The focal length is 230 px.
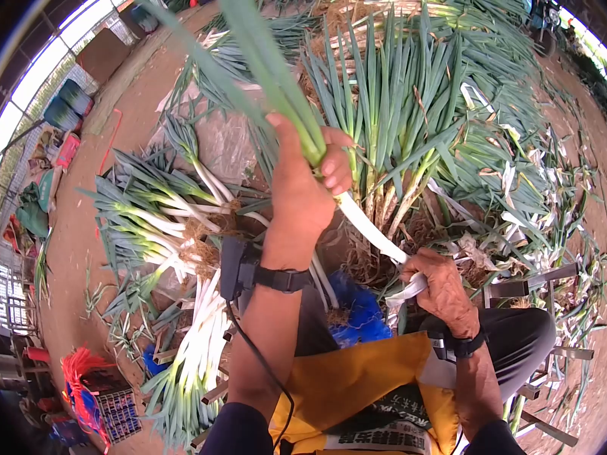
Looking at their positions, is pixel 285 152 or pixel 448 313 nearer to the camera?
pixel 285 152

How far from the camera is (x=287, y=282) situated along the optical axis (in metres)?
0.246

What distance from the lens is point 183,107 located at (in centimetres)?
114.3

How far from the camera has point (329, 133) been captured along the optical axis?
0.756 feet

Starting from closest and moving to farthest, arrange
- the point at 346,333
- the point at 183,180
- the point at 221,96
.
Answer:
the point at 346,333
the point at 183,180
the point at 221,96

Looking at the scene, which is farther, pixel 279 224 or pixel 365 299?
pixel 365 299

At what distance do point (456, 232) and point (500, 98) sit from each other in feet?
1.883

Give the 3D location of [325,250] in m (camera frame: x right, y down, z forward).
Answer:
(0.078, 0.081, 0.811)

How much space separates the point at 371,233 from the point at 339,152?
12.2cm

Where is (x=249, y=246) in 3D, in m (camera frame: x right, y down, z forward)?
(-0.058, 0.021, 0.247)

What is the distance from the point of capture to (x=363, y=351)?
14.09 inches

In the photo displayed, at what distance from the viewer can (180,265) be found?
0.774 meters

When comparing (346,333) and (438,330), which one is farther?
(346,333)

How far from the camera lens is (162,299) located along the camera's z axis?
33.92 inches

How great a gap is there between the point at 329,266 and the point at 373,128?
0.490 meters

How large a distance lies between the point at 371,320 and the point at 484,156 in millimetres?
657

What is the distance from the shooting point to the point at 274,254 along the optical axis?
0.239 metres

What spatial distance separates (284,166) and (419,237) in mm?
703

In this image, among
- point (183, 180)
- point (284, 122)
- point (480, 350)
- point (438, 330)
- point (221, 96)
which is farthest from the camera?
point (221, 96)

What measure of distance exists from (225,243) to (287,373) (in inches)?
7.48

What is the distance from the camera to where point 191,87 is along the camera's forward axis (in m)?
1.180

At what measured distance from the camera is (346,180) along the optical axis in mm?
251

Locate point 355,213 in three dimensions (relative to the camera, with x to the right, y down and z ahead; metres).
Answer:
(0.065, -0.018, 0.286)
